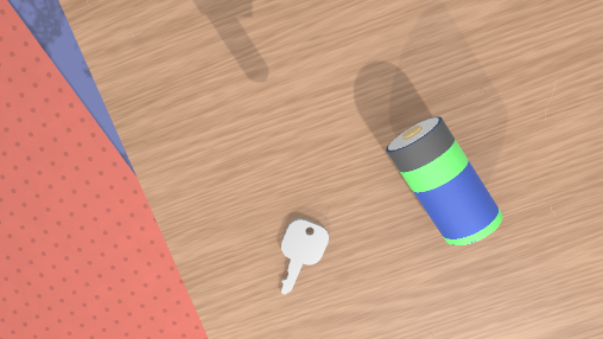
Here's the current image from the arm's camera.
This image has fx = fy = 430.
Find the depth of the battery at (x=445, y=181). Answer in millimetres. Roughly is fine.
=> 174
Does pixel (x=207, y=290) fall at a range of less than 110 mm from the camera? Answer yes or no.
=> No.
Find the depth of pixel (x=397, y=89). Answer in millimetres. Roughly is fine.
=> 193
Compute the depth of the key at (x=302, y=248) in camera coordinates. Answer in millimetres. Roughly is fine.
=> 202
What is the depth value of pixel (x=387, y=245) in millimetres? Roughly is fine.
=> 206
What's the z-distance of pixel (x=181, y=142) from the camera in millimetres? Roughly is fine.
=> 194
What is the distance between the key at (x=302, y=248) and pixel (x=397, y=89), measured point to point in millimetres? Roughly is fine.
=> 84
